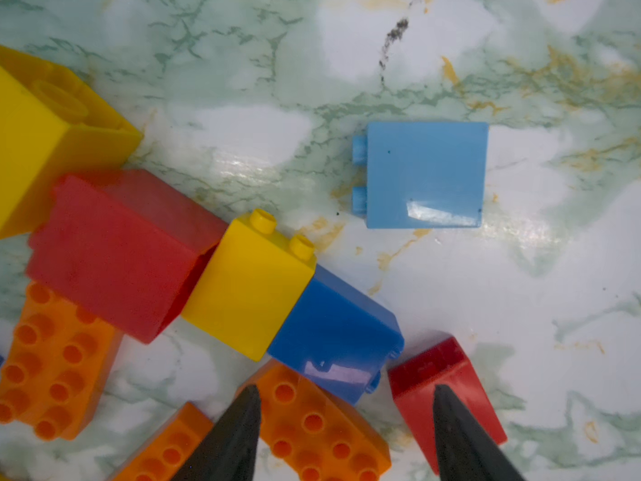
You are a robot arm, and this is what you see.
The true width of the blue brick at [336, 341] is 38mm.
From the viewpoint of this photo, the blue brick at [336, 341] is 109mm away.
